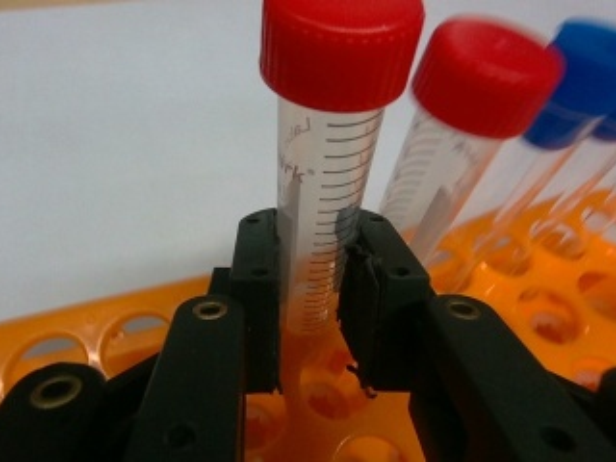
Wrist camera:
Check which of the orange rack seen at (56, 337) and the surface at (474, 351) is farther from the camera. the orange rack seen at (56, 337)
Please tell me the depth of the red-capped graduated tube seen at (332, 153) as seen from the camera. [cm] 6.6 centimetres
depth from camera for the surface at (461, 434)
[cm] 6.5 centimetres
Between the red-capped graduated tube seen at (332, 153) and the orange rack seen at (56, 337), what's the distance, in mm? 89 millimetres
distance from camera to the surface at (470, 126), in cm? 6.9 centimetres
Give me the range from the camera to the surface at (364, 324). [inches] 3.3 inches
